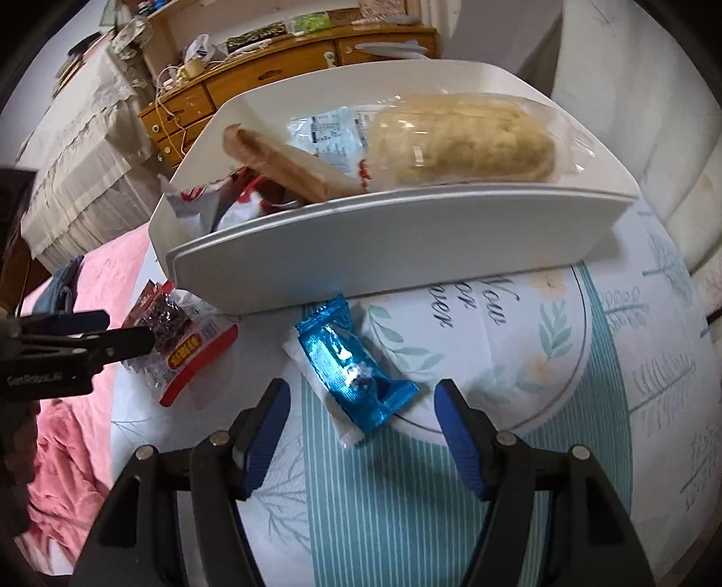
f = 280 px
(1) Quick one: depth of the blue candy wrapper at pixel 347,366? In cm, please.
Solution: ~14.6 centimetres.
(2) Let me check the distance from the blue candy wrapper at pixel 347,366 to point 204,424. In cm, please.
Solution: ~11.5 centimetres.
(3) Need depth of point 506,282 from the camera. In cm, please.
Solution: ~17.7 centimetres.
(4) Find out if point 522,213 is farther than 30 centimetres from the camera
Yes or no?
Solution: No.
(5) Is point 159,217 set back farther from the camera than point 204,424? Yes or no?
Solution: No.
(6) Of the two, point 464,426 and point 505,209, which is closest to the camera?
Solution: Point 464,426.
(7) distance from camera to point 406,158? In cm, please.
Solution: ~9.7 centimetres.
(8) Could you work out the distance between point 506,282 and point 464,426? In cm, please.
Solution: ~13.1 centimetres.
